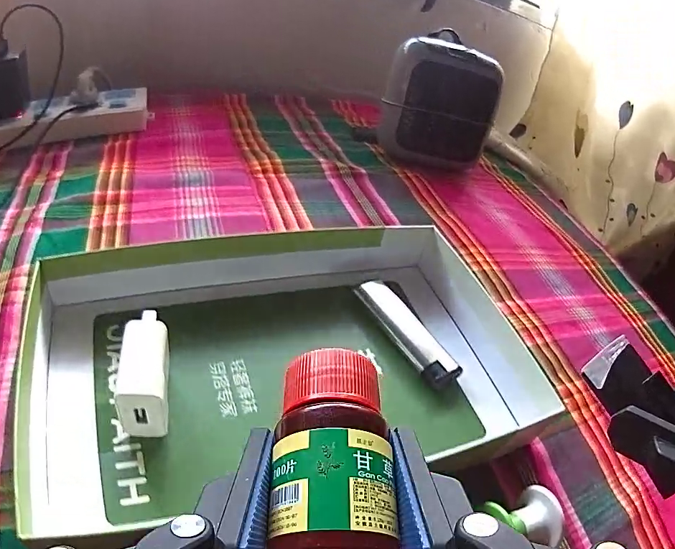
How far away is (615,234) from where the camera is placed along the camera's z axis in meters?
0.55

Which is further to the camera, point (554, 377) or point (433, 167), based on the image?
point (433, 167)

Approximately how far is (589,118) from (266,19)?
0.47 meters

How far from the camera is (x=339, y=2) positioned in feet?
1.64

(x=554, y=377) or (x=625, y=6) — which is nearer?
(x=554, y=377)

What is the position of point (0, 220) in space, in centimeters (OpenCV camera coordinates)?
(-24.8, -4.9, 25.7)

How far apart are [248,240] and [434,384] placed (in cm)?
12.5

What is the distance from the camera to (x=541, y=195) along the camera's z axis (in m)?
0.49

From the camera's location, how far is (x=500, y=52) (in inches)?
23.06

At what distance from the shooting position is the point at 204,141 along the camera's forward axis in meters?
0.40

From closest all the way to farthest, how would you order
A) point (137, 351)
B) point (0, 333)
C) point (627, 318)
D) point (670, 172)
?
point (137, 351) < point (0, 333) < point (627, 318) < point (670, 172)

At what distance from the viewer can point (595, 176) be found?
563 mm

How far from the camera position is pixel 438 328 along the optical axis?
10.36 inches

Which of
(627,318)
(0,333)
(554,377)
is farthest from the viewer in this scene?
(627,318)

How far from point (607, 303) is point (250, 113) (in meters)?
0.42

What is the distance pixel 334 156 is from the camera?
42.3 centimetres

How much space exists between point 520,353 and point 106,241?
260mm

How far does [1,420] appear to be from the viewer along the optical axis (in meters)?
0.15

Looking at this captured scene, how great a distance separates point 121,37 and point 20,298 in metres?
0.40

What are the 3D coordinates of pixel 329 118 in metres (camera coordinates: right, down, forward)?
(-0.008, -0.189, 0.511)

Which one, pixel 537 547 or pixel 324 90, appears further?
pixel 324 90

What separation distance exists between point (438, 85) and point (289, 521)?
40.6cm

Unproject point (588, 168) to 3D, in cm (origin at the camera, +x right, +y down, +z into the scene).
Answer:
(37.0, -16.6, 56.9)
